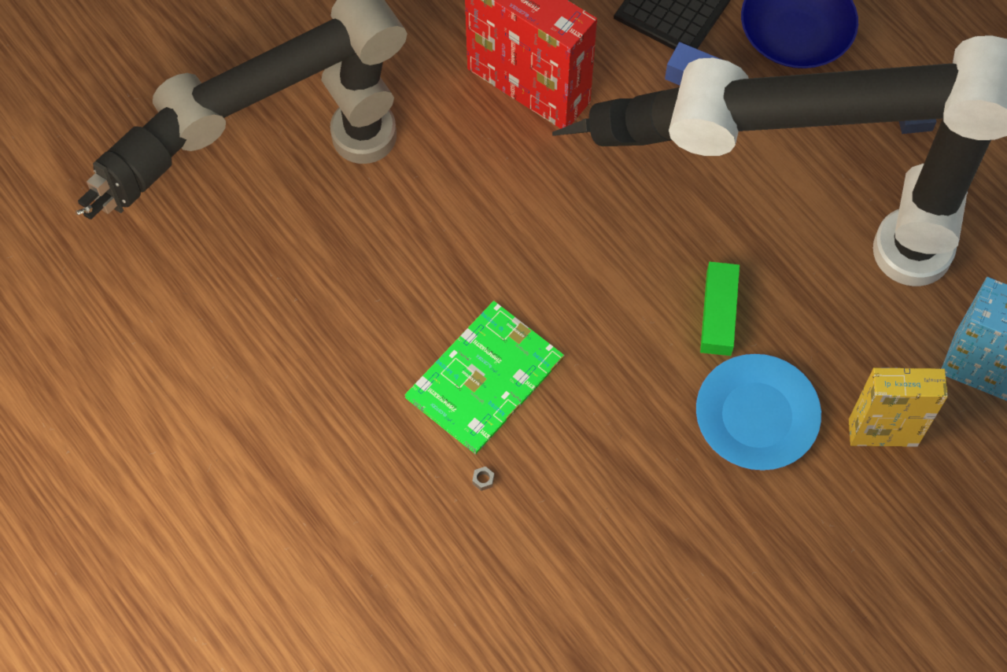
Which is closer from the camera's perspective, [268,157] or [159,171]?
[159,171]

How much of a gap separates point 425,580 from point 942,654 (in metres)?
0.653

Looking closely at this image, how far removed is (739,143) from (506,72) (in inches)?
13.58

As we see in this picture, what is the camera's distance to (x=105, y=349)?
2.352 m

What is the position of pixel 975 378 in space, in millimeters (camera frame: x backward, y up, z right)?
(-2303, -56, 621)

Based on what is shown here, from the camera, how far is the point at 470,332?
2.351 metres

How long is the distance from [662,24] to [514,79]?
0.247 m

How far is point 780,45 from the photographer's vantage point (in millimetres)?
2544

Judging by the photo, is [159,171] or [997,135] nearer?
[997,135]

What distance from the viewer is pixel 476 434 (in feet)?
7.514

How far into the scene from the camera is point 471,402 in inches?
90.90

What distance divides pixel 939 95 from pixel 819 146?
0.462 m

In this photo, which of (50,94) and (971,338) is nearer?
(971,338)

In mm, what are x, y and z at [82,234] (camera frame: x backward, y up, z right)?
(-2423, 140, -582)

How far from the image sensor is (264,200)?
8.022 ft

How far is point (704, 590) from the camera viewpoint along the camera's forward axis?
2.214 metres

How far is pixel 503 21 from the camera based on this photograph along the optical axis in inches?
92.68
